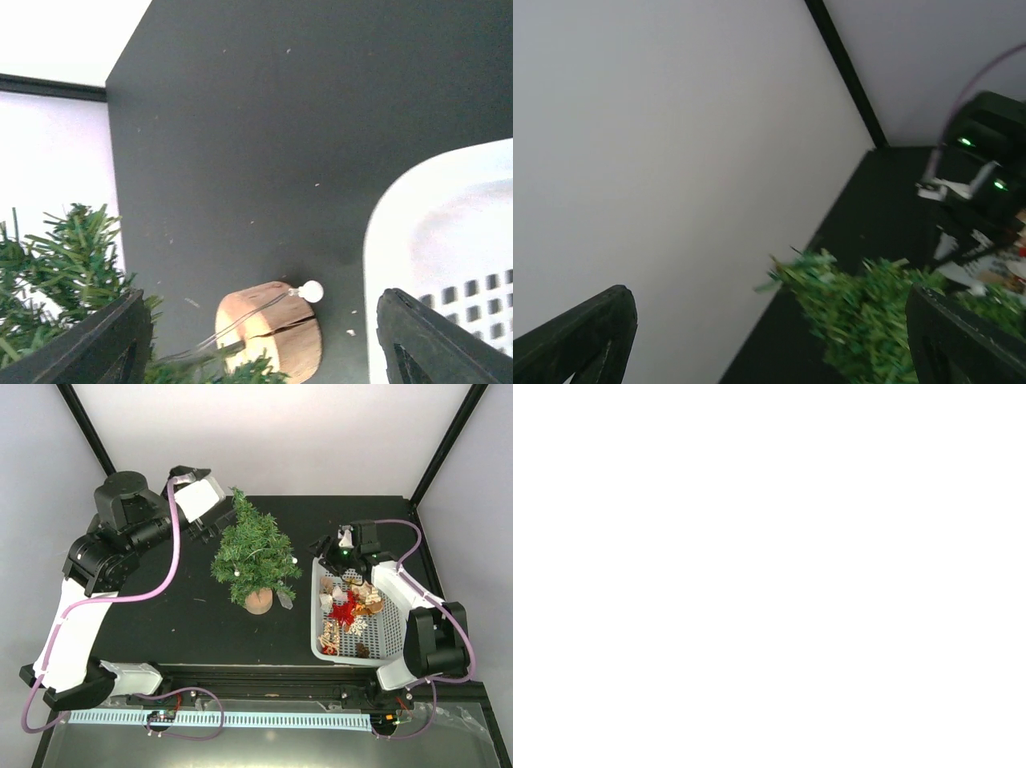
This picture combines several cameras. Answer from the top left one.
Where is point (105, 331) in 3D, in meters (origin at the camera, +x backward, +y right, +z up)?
(-0.068, -0.033, -0.030)

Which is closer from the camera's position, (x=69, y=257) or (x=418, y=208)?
(x=418, y=208)

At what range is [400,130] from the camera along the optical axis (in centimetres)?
21.4

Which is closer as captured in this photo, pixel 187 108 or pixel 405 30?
pixel 405 30

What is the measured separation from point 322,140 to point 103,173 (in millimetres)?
672

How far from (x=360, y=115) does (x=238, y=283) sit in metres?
0.233

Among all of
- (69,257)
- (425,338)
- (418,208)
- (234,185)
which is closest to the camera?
(425,338)

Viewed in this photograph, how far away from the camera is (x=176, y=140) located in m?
0.478

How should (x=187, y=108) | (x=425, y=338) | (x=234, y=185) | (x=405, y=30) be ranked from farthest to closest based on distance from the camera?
(x=187, y=108) > (x=234, y=185) > (x=405, y=30) > (x=425, y=338)

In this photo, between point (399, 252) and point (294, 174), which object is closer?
point (399, 252)

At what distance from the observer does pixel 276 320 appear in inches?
10.26

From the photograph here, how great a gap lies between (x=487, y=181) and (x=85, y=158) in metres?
0.827

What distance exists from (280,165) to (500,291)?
20.1cm

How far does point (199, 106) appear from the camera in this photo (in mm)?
417

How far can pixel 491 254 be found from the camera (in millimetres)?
130

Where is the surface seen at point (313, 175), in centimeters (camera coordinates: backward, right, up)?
(-27.5, 4.8, 1.4)

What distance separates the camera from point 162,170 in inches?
20.60

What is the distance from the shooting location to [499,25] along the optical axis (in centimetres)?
16.9

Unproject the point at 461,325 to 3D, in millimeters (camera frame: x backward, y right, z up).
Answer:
(-125, 81, -53)

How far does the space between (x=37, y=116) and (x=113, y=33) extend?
0.290m

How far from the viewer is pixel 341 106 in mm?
249

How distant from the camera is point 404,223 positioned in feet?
0.362

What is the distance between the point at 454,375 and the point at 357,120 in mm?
204
